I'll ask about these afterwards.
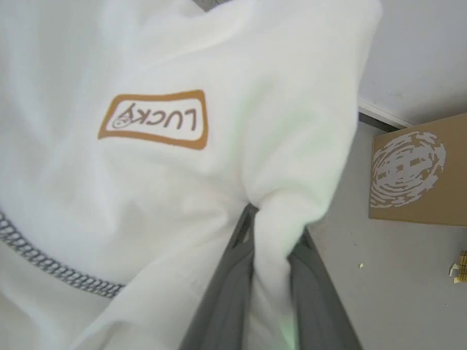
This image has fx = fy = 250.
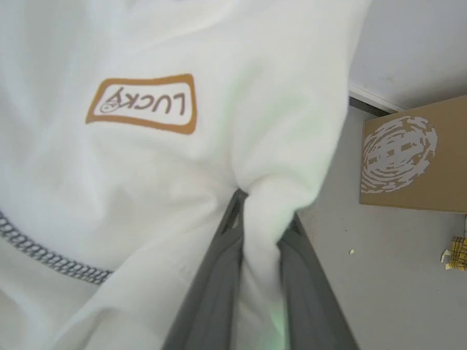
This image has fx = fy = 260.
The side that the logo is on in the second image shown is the right.
